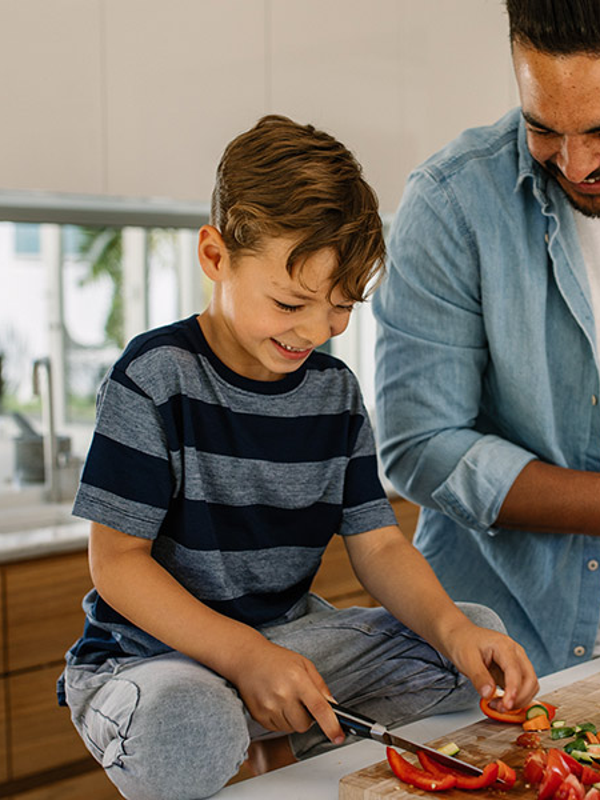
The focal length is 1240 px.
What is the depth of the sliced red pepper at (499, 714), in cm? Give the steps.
Edge pixels: (480, 700), (525, 720)
True size ≈ 4.9 cm
Size in the image = sqrt((525 - 480)^2 + (720 - 700)^2) = 49 px
Distance = focal length * true size / size in the image = 1240 * 4.9 / 49 = 124.0 cm
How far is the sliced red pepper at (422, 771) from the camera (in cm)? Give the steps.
Edge pixels: (386, 755), (455, 784)
True size ≈ 6.3 cm
Size in the image = sqrt((455 - 386)^2 + (784 - 755)^2) = 75 px
Distance = focal length * true size / size in the image = 1240 * 6.3 / 75 = 104.2 cm
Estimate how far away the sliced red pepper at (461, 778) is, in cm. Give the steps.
Edge pixels: (422, 764), (510, 780)
True size ≈ 7.5 cm
Size in the image = sqrt((510 - 422)^2 + (780 - 764)^2) = 89 px
Distance = focal length * true size / size in the image = 1240 * 7.5 / 89 = 104.5 cm
